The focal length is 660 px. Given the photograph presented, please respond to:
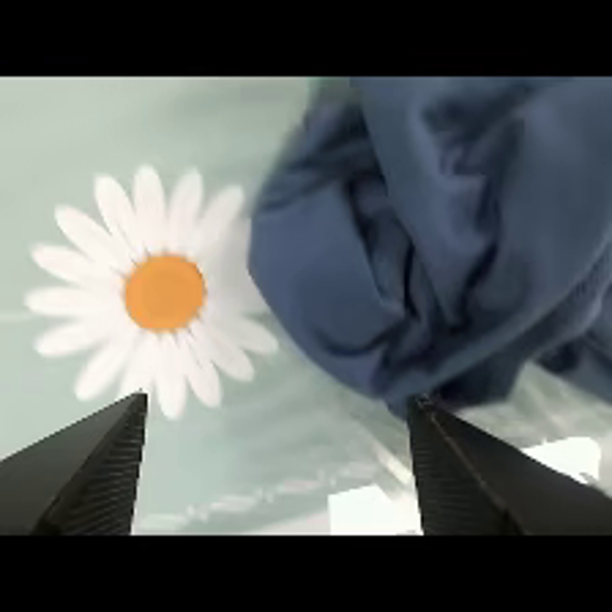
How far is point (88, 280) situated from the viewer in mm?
293

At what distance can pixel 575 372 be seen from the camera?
0.390 m

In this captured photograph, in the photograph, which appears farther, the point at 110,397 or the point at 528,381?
the point at 528,381

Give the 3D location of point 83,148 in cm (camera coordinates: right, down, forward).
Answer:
(-8.9, -7.4, 28.8)

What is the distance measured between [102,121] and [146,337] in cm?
9.8

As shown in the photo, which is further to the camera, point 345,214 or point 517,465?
point 345,214

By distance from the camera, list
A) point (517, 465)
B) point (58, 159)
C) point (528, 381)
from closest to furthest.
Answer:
point (517, 465)
point (58, 159)
point (528, 381)

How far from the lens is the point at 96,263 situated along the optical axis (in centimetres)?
29.4

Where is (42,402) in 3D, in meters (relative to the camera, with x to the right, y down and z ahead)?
(-0.108, 0.038, 0.291)

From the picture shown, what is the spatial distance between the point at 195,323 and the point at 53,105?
0.114 meters

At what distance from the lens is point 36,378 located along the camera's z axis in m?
0.289

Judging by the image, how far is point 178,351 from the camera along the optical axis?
12.22 inches

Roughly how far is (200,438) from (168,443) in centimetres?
1.6

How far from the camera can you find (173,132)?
0.301 meters

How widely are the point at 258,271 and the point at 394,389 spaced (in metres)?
0.094

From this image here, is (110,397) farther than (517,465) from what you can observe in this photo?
Yes

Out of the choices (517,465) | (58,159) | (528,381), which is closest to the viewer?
(517,465)

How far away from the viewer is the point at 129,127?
29.4cm

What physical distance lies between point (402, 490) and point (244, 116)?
217 mm

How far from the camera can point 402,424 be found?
1.178 ft

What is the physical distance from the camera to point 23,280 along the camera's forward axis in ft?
0.930

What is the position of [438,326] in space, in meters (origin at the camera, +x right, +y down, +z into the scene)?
(0.078, 0.005, 0.333)

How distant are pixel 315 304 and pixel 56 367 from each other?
12.5cm
